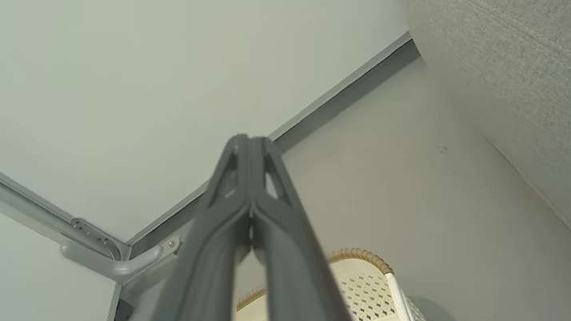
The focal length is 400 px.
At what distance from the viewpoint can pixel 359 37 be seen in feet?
2.65

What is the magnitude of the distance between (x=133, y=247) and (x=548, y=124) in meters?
1.06

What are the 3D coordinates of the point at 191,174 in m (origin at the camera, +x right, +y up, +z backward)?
(-0.234, -0.036, -0.969)

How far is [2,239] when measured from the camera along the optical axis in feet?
2.54

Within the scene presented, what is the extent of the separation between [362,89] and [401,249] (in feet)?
1.39

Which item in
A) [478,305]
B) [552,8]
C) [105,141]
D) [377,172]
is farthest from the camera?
[105,141]

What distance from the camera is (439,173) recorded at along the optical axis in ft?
2.23

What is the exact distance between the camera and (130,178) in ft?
3.11

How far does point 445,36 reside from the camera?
1.316ft

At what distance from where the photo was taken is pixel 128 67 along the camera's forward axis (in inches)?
30.25

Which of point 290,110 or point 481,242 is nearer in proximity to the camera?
point 481,242

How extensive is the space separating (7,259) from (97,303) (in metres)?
0.23

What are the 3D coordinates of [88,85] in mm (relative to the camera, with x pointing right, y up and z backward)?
(-418, 158, -779)

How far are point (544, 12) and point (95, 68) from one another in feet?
2.46

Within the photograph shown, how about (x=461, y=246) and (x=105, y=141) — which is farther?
(x=105, y=141)

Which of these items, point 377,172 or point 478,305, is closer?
point 478,305

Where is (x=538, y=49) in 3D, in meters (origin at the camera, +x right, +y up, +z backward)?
(0.174, 0.078, -0.283)

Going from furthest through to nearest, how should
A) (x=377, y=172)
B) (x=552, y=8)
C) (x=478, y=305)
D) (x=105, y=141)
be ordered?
(x=105, y=141), (x=377, y=172), (x=478, y=305), (x=552, y=8)

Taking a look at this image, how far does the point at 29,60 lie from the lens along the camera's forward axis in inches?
28.54

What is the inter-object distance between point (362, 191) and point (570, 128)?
50.4 centimetres

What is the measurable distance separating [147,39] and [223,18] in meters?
0.16

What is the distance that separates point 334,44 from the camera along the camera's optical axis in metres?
0.81

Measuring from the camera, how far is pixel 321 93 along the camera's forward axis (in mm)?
879
